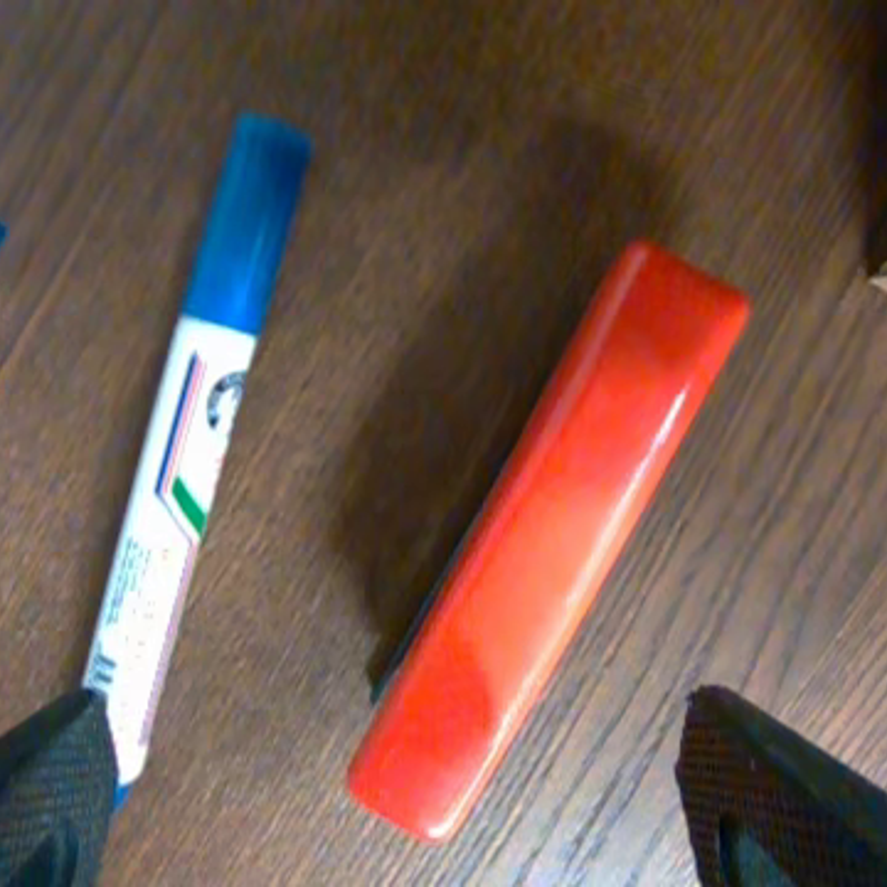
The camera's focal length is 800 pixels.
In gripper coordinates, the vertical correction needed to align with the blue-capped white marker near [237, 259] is 1.5 inches up.
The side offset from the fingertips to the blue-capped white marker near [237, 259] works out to 1.2 inches left.
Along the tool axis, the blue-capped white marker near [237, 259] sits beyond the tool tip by 3.0 inches.
